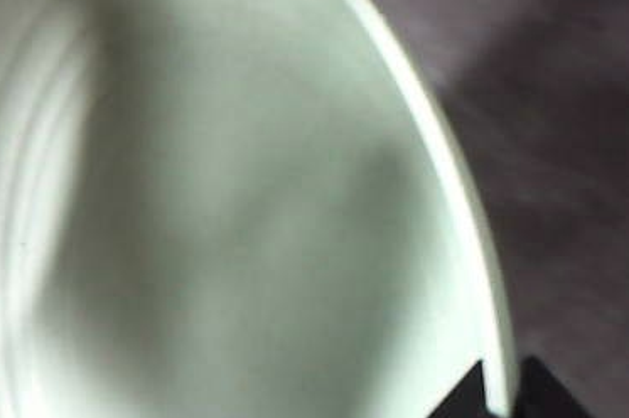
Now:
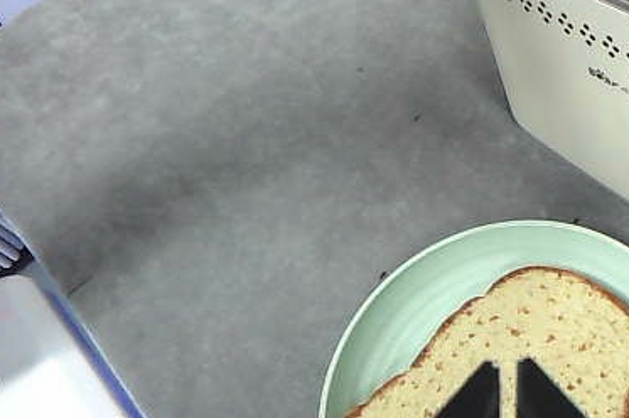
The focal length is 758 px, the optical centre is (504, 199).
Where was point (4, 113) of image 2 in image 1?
out of view
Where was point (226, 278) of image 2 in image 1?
hidden
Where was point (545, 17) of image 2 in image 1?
out of view
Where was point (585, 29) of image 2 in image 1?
out of view
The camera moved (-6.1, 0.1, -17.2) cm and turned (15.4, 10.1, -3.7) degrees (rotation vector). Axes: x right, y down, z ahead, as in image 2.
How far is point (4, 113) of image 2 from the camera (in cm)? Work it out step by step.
In image 1: out of view, so can't triangulate
Depth ≈ 63.0 cm
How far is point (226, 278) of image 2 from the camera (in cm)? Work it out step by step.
In image 1: hidden, so can't triangulate
Depth ≈ 49.0 cm
